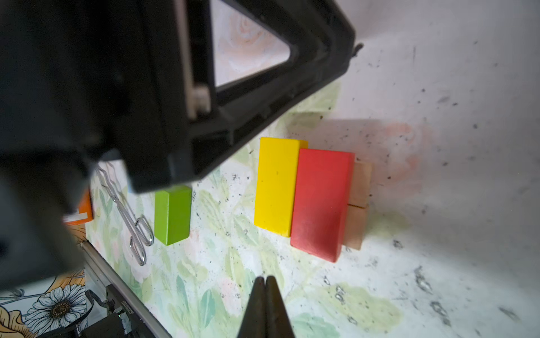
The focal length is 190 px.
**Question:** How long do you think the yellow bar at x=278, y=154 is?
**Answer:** 5.9 cm

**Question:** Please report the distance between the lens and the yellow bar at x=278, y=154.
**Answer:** 12.4 cm

